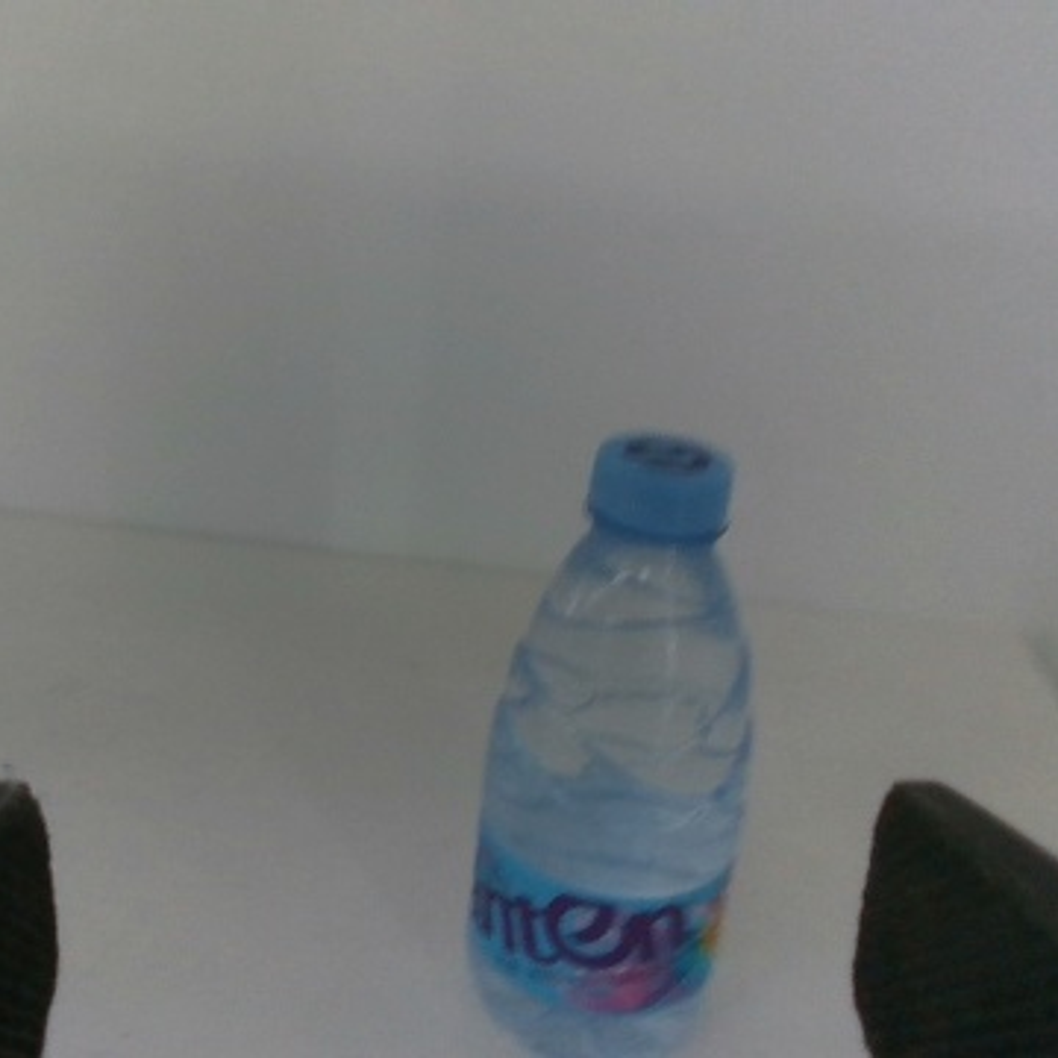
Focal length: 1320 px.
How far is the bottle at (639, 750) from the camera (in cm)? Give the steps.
Physical span: about 6.4 cm
Endpoints: (489, 729), (751, 766)
Span in the image = sqrt((751 - 489)^2 + (766 - 729)^2) = 265 px
Distance from the camera = focal length * physical span / span in the image = 1320 * 6.4 / 265 = 31.9 cm
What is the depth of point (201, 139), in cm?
53.9
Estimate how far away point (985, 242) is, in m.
0.52
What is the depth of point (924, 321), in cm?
53.6
